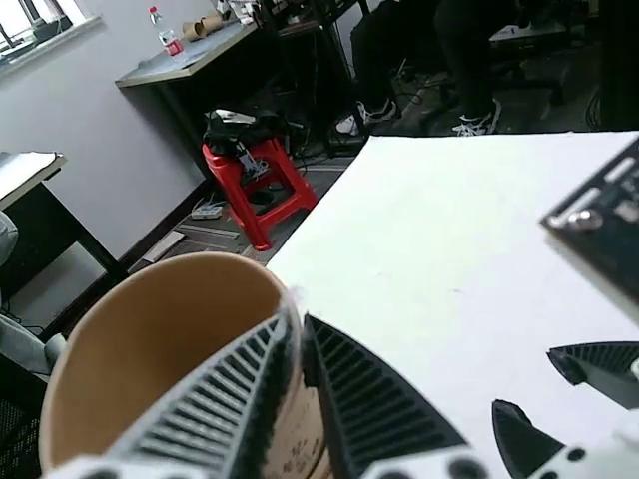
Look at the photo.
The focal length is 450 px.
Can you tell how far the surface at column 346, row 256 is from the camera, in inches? 16.0 inches
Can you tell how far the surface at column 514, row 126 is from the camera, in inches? 59.8 inches
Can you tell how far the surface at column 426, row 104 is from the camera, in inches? 73.9 inches
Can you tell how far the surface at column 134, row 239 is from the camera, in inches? 79.7 inches
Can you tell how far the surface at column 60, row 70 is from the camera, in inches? 69.0 inches
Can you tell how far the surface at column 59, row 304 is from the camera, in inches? 66.9 inches
